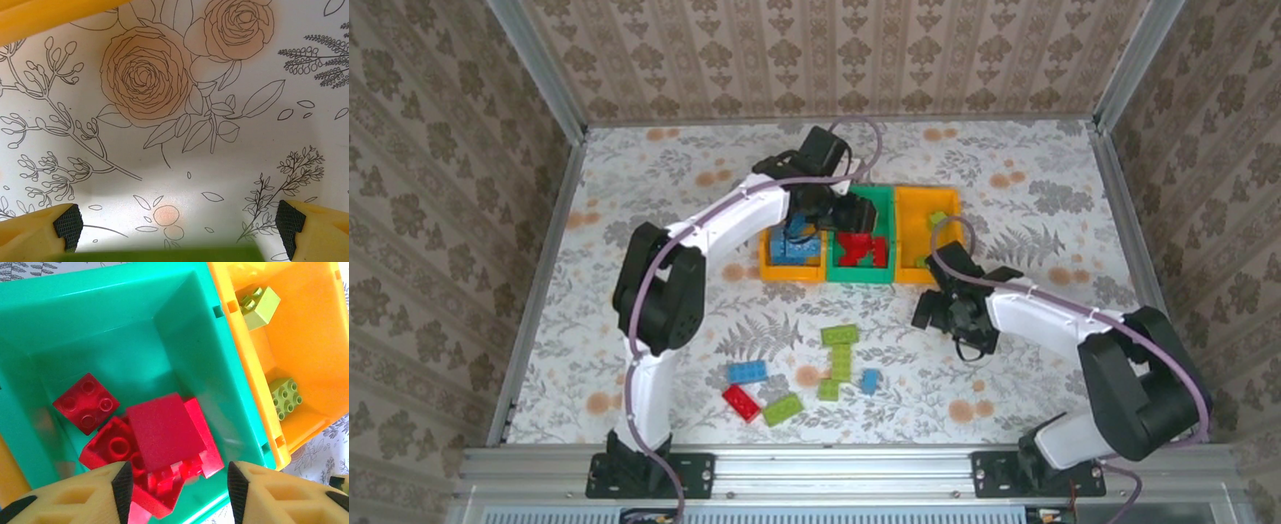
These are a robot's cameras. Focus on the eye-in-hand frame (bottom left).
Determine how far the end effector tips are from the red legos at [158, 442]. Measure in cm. 2.5 centimeters.
